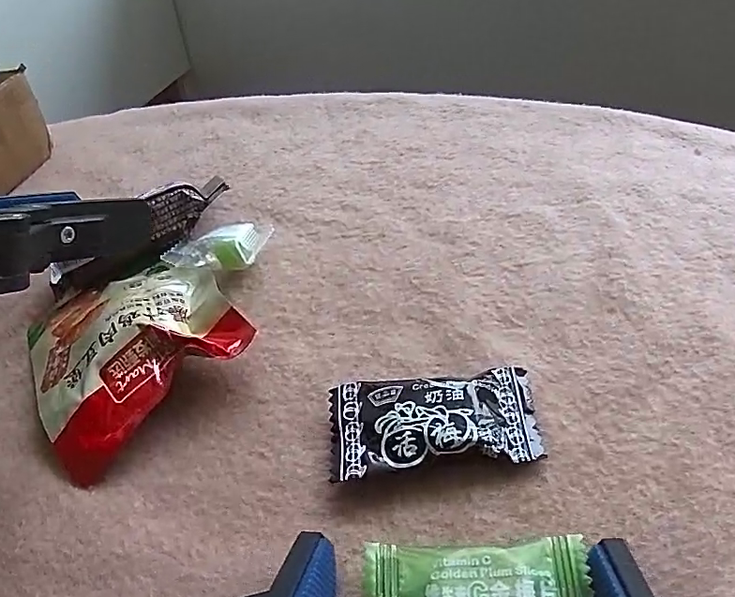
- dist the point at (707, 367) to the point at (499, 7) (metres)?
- Approx. 0.595 m
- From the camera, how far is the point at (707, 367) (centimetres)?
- Approx. 13.7 cm
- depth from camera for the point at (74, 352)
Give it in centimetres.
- Approx. 16.8 cm
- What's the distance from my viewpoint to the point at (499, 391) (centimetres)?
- Approx. 13.9 cm
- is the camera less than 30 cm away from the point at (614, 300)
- Yes
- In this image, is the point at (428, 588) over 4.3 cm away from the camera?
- Yes
